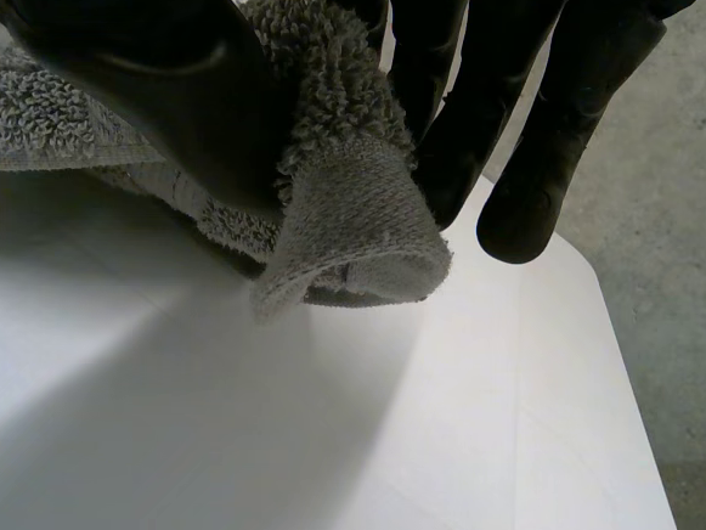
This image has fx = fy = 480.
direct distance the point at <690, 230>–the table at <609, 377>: 33.7 cm
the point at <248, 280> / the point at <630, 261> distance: 60.9 cm
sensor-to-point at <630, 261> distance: 64.9 cm
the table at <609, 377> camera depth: 39.8 cm
